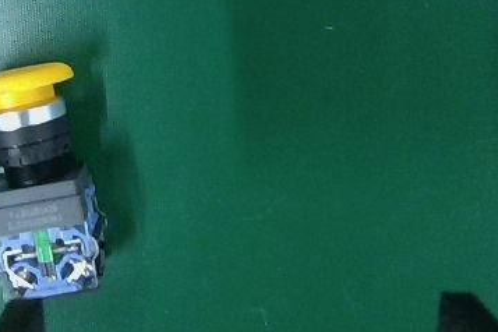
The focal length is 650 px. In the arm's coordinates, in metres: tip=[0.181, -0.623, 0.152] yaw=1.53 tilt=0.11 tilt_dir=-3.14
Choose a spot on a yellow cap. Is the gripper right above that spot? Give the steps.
Yellow cap: at (24, 87)
Going straight down, the gripper lands at: (223, 228)
Offset right in the image ≈ -0.066 m
Offset up in the image ≈ 0.056 m
Image right, in the arm's axes = (cos(yaw), sin(yaw)) = (cos(1.53), sin(1.53)) = (0.041, 0.999)
Image up, in the arm's axes = (-sin(yaw), cos(yaw)) = (-0.999, 0.041)
Move = offset right × image right + offset up × image up = -0.066 × (0.041, 0.999) + 0.056 × (-0.999, 0.041) = (-0.059, -0.064) m
Target = tip + move = (0.181, -0.623) + (-0.059, -0.064) = (0.122, -0.687) m
Length of the move = √((-0.059)² + (-0.064)²) = 0.087 m
Lined up (within 0.02 m)? 0.087 ≥ 0.02, so no
